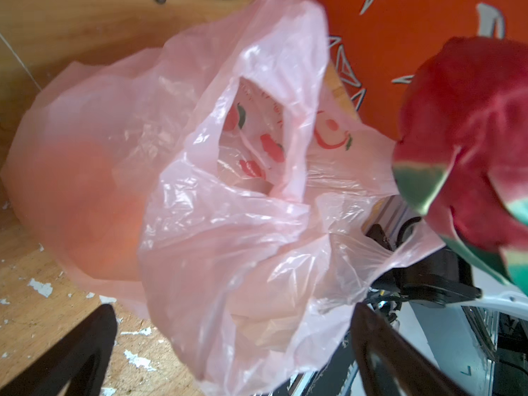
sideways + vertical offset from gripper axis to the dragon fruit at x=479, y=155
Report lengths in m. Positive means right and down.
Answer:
[0.124, -0.046]
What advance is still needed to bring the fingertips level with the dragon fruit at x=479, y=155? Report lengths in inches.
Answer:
1.8
